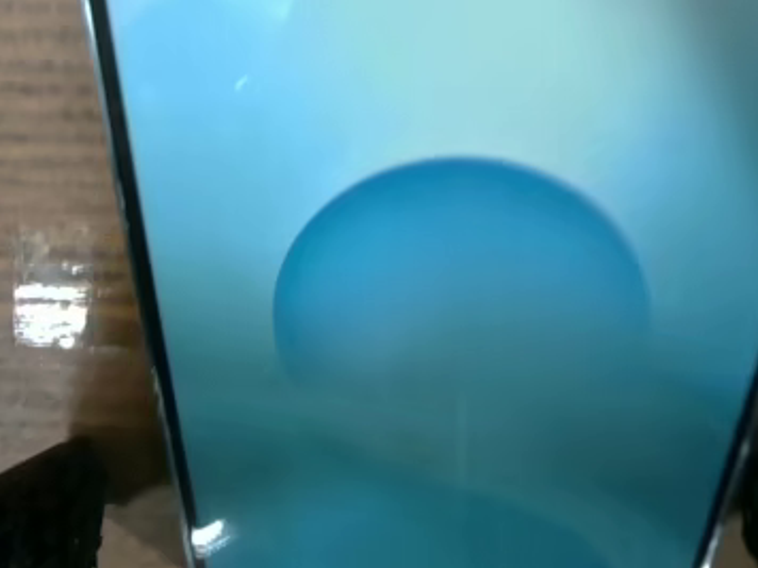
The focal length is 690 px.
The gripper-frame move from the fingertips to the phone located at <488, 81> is 6 mm right, 57 mm up and 7 mm back.
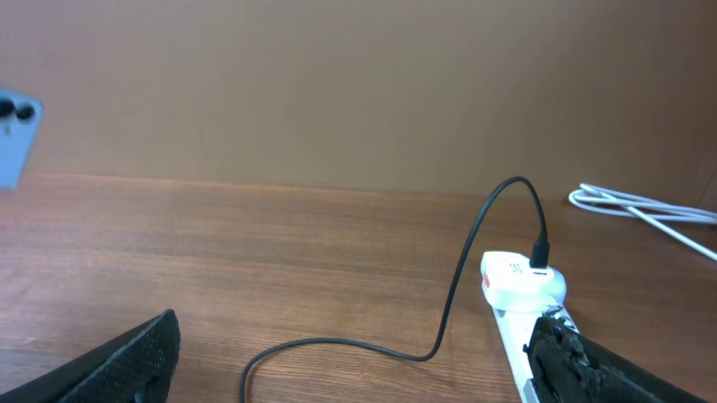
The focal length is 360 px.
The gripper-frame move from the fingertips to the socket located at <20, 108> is 229 mm left, 27 mm up and 176 mm forward.
